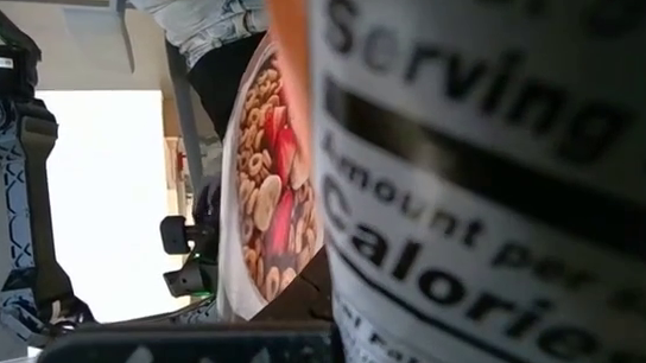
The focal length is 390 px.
Query: Relative to the camera, is the surface at (536, 75) farther off than the surface at (197, 53)? (yes/no)
Result: No
Query: what is distance between the surface at (536, 75) and the surface at (42, 221)
(in centimetres) Answer in a sentence.
Result: The surface at (536, 75) and the surface at (42, 221) are 64.9 centimetres apart.
Query: how far away is the surface at (8, 21) from the camera in this shot
(in centimetres) Answer in a sentence.
Result: The surface at (8, 21) has a depth from the camera of 46.9 centimetres.
Query: Which is farther from the spot the photo was taken from, the surface at (42, 221) or the surface at (244, 331)? Answer in a sentence.
Result: Of the surface at (42, 221) and the surface at (244, 331), the more remote from the camera is the surface at (42, 221).
Query: How far off is the surface at (375, 99) from whoever took this picture, in centimetres? Answer in a sentence.
Result: The range from the camera to the surface at (375, 99) is 5.3 centimetres.
Query: Report the depth value at the surface at (171, 192). (in centimetres) Answer in a sentence.
Result: The distance between the camera and the surface at (171, 192) comes out to 226.4 centimetres.
Query: Determine the distance from the surface at (171, 192) to the surface at (197, 53). (in centimetres) Answer in a sentence.
Result: The surface at (171, 192) and the surface at (197, 53) are 169.2 centimetres apart.
